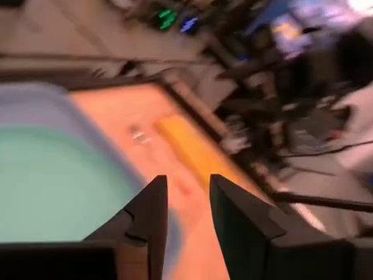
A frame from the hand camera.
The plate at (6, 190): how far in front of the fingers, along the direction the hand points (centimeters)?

15.9

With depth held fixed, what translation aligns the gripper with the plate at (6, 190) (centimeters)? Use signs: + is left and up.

[18.7, -10.2]

